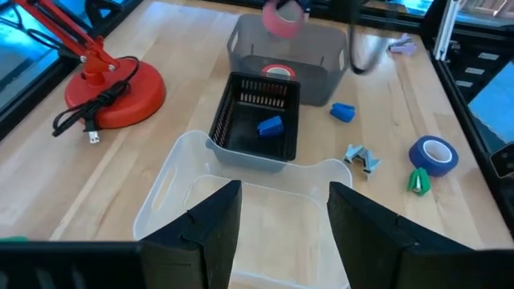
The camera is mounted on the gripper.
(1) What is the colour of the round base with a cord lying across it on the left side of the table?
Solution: Red
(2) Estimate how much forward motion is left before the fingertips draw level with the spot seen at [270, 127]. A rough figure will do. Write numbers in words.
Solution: twenty-eight centimetres
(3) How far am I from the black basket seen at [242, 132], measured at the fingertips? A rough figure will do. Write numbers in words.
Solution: thirty-one centimetres
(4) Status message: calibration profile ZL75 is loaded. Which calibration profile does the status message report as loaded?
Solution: The status message reports that calibration profile ZL75 is loaded.
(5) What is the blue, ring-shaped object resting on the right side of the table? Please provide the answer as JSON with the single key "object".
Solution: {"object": "roll of tape"}
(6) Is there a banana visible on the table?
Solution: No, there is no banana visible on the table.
